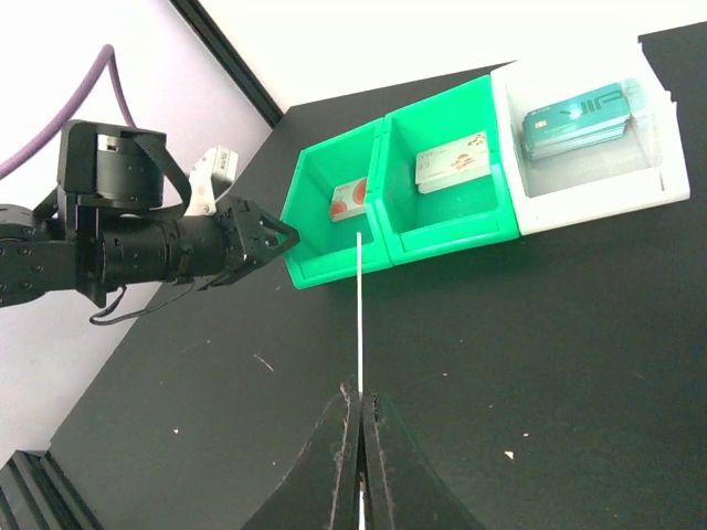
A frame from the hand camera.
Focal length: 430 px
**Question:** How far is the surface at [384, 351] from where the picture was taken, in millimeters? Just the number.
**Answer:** 407

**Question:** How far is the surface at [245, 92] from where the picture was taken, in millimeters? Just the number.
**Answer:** 853

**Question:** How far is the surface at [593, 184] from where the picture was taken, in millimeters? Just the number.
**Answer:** 338

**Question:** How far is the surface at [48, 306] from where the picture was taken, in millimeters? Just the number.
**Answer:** 650

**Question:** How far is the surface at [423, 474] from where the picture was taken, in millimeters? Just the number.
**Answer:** 61

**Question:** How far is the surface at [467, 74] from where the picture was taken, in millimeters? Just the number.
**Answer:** 613

